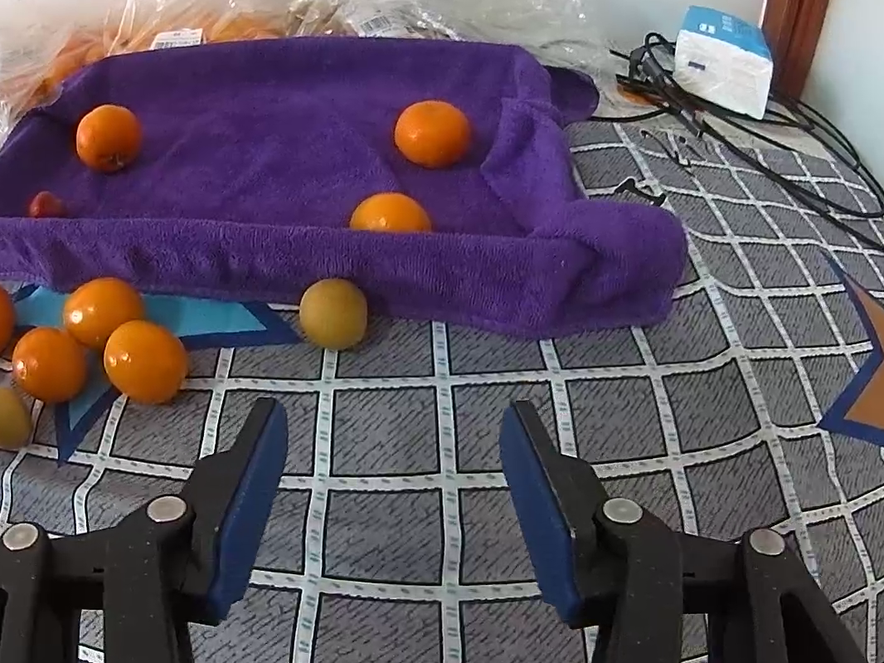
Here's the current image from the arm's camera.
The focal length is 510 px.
Of the yellow fruit @ 334,313 and the small dark red fruit @ 44,205, the one in front from the camera's view is the yellow fruit.
The real width of the yellow fruit @ 334,313 is roughly 2.5 cm.
